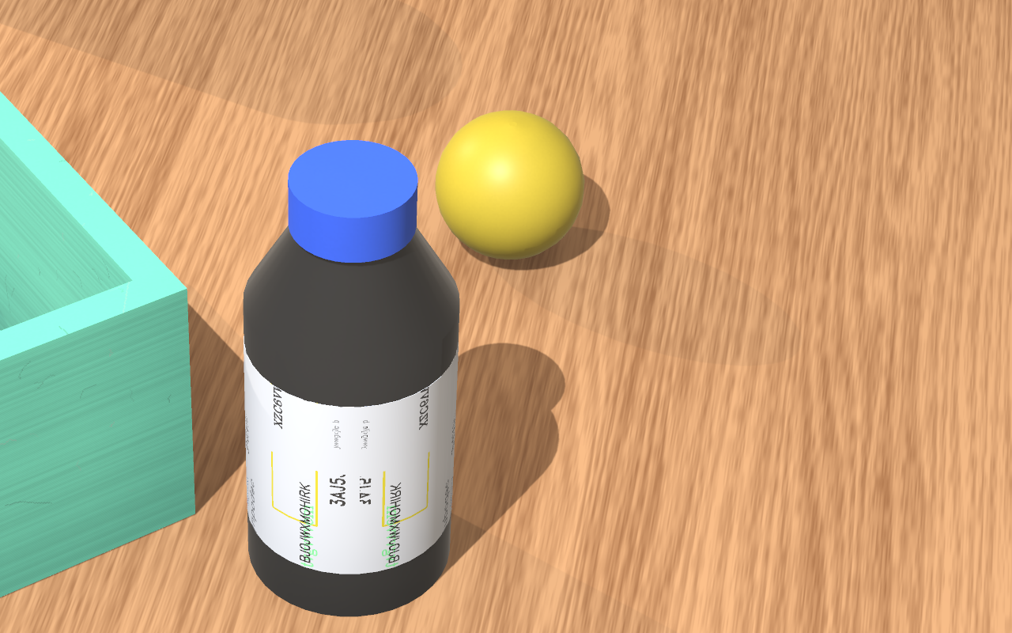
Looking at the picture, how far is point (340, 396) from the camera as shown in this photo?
26.32 inches

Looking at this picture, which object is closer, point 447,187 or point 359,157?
point 359,157

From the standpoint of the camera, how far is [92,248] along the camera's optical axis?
709 mm

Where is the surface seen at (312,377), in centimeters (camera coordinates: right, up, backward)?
(-4.5, -1.4, -66.6)

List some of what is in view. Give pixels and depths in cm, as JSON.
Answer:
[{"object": "ball", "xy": [509, 184], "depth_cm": 79.9}]

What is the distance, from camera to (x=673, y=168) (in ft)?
2.842

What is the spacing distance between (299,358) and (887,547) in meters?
0.174

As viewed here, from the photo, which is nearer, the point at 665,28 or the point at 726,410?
the point at 726,410

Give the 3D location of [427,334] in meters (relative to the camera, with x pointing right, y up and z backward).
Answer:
(-0.018, -0.004, -0.669)

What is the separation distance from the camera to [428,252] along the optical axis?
0.675 metres

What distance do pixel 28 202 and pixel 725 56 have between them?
26.8 centimetres

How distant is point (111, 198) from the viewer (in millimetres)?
843

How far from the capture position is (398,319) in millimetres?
664

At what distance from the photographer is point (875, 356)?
2.631ft

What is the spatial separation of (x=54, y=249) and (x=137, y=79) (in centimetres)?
16.8

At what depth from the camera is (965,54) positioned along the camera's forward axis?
921mm

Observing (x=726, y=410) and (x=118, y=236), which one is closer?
(x=118, y=236)

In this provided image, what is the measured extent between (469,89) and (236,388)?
0.158 m
